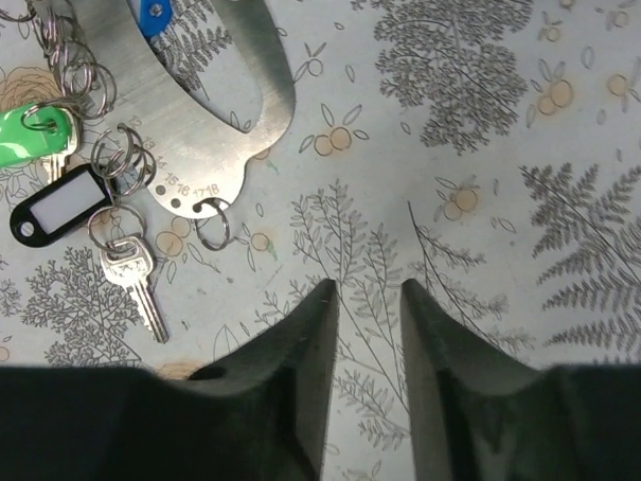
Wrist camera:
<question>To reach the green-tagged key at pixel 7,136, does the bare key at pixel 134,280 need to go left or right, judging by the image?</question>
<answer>Left</answer>
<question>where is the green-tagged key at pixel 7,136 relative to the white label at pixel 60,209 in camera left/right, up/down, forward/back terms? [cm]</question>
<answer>Left: 1.9 cm / up: 3.1 cm / back: 0.6 cm</answer>
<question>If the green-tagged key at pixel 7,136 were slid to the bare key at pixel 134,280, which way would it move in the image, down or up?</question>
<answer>Down</answer>
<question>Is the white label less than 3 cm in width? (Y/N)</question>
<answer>Y</answer>
